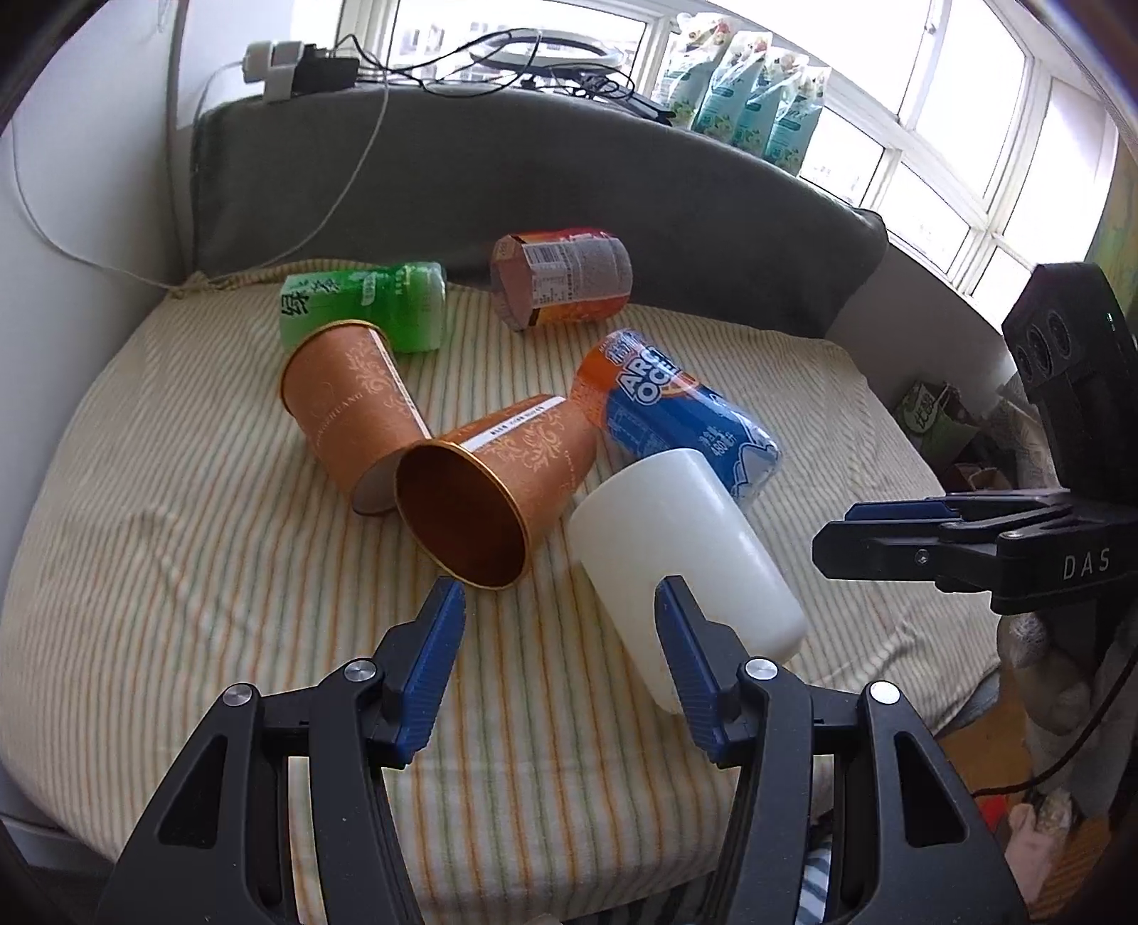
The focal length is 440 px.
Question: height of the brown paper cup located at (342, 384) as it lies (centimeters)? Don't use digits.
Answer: Six centimetres.

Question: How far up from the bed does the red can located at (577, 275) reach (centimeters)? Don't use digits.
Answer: Eight centimetres.

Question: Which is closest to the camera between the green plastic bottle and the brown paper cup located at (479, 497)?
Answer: The brown paper cup.

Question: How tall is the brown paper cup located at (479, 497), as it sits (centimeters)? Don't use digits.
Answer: Seven centimetres.

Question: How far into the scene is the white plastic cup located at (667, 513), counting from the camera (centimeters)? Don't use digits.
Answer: Sixteen centimetres.

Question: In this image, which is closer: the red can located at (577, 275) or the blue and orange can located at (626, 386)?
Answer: The blue and orange can.

